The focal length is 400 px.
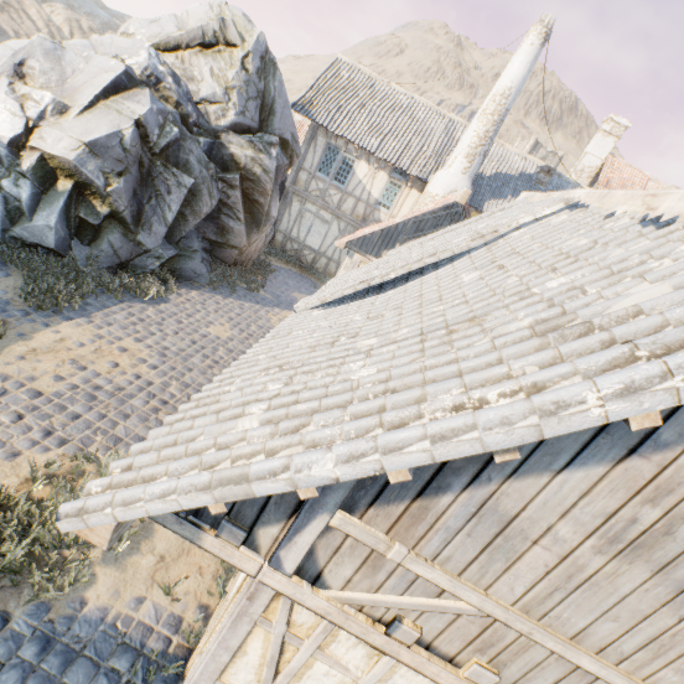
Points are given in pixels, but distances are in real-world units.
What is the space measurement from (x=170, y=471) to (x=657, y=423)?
2120 mm

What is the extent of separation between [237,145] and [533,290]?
40.8 feet

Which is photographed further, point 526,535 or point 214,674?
point 214,674

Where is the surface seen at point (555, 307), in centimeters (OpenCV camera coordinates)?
(118, -19, 221)

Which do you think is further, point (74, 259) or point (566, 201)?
point (74, 259)

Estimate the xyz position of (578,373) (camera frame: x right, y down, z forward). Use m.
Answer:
(0.89, 0.12, 1.52)

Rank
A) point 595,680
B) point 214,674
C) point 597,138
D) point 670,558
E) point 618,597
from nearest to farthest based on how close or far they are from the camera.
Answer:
point 670,558
point 618,597
point 595,680
point 214,674
point 597,138

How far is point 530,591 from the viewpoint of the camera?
77.8 inches

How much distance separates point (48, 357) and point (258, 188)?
28.9ft

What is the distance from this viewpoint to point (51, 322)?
7.67 meters

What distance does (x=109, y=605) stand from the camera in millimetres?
4363

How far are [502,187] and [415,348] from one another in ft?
56.4

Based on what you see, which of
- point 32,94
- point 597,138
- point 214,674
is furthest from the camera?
point 597,138

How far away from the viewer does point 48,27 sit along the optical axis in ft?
140

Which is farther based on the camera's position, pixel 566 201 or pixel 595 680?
pixel 566 201

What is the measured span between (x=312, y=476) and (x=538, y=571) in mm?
1231

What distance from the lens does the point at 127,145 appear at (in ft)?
31.5

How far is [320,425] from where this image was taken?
6.61 ft

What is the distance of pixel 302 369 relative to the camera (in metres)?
3.03

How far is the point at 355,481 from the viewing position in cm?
192

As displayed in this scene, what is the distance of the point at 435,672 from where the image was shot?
2.23 meters

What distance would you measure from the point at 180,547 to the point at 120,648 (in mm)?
1254

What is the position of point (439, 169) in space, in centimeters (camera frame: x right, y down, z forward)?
(405, -723, 1661)
